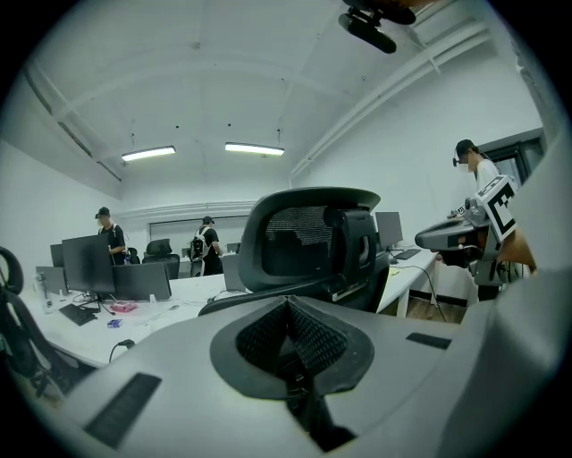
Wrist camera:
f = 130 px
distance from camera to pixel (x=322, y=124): 2.6 m
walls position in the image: (x=393, y=171)
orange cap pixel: not visible
